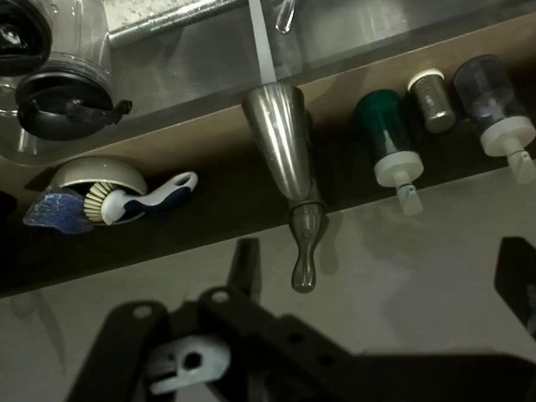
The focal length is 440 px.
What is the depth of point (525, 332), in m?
0.516
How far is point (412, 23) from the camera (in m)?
0.550
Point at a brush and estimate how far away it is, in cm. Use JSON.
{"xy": [120, 208], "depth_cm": 61.0}
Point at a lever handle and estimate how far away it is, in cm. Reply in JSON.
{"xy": [305, 251], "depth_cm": 48.2}
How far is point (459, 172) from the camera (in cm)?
60.5
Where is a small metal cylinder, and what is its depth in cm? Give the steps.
Position in the image: (433, 100)
Opposite edges: (421, 73), (447, 130)
Size in pixels = sqrt((447 - 421)**2 + (130 - 73)**2) = 63 px
Physical size ~ 8.1 cm
Depth = focal length * physical size / size in pixels = 440 * 8.1 / 63 = 56.6 cm
